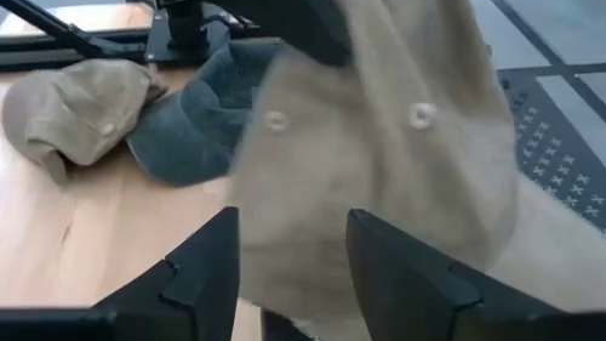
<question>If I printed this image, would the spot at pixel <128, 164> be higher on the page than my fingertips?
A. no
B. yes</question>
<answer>B</answer>
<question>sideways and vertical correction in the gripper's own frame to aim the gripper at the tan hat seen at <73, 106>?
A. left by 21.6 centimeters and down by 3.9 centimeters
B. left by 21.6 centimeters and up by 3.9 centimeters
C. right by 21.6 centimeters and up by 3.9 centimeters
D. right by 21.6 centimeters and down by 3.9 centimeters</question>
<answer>A</answer>
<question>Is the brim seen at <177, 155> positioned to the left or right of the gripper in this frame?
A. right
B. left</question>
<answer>B</answer>
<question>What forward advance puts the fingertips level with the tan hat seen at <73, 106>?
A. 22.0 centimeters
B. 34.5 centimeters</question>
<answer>B</answer>
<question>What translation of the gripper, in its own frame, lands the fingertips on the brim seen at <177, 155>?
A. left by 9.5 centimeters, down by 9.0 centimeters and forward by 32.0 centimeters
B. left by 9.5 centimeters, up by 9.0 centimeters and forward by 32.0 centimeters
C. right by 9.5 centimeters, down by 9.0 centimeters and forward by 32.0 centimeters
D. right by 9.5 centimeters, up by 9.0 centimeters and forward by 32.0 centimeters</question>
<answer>A</answer>
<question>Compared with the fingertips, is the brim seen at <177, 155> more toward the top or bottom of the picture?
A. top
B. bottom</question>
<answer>A</answer>
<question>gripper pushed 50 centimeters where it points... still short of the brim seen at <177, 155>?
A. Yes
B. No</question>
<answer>B</answer>
